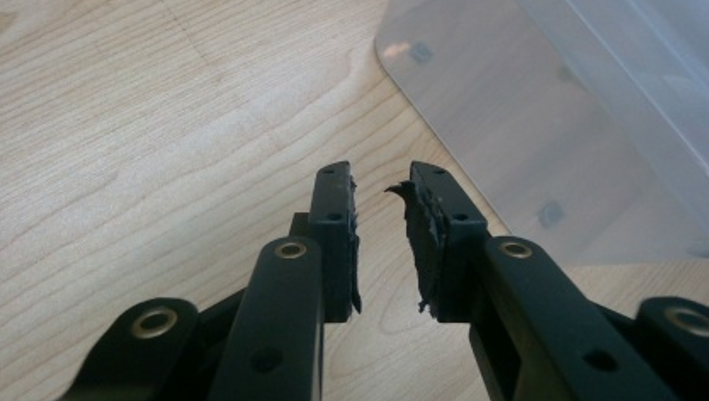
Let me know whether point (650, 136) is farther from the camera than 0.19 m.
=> no
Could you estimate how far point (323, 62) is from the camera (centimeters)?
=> ~20 cm
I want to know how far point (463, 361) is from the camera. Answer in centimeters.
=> ~18 cm
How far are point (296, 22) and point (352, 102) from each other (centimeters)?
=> ~6 cm
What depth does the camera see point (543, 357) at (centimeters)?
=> ~5 cm
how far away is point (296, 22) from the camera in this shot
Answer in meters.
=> ~0.20 m
